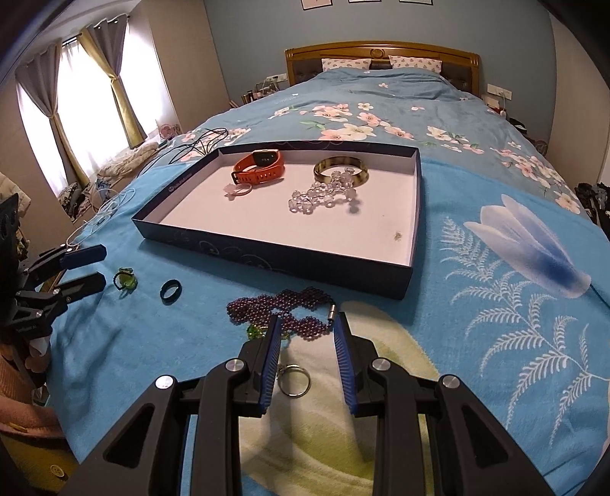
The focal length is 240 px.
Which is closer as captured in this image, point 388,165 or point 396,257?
point 396,257

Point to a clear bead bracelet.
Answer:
[324,194]

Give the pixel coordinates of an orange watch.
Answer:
[261,165]

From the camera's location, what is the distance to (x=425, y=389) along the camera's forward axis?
0.223 feet

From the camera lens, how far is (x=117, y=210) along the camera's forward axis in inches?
13.29

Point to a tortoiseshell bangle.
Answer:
(340, 167)

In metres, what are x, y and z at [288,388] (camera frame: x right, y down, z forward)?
(-0.010, 0.069, 0.116)

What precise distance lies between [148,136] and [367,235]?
9.425 feet

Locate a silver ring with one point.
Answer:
(294,380)

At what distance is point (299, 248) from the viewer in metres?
0.14

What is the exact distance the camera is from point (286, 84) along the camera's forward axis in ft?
6.31

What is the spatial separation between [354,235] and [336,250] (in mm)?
21

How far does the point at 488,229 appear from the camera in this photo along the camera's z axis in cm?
16.4

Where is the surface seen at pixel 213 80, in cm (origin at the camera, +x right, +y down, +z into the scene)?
(-109.6, -217.6, 197.5)

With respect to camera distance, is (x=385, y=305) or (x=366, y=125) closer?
(x=385, y=305)

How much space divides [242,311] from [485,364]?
0.16m

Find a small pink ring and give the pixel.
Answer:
(238, 189)

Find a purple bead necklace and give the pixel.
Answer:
(282, 309)

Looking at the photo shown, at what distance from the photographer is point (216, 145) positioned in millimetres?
783

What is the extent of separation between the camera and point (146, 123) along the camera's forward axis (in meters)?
1.80

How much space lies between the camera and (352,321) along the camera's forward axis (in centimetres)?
13.7

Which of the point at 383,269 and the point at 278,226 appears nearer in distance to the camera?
the point at 383,269

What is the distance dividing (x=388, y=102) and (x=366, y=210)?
97.0 centimetres
